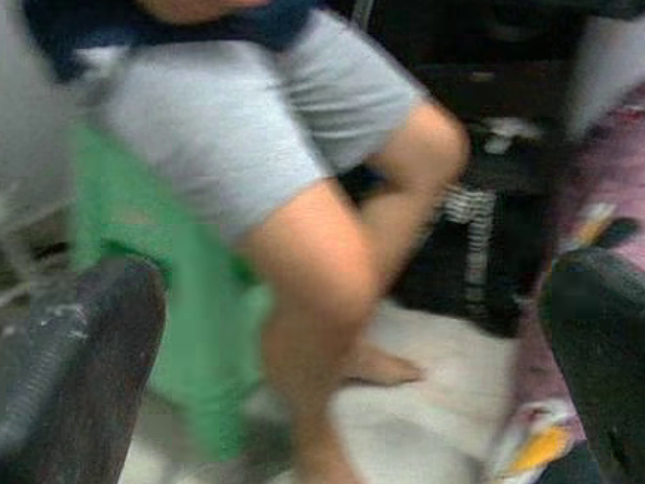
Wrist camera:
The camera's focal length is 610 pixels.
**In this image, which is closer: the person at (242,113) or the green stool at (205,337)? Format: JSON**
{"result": "person"}

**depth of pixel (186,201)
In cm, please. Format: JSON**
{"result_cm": 66.9}

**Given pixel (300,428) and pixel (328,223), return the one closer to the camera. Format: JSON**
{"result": "pixel (328,223)"}

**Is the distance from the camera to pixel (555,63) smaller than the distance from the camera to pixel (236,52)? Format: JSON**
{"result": false}

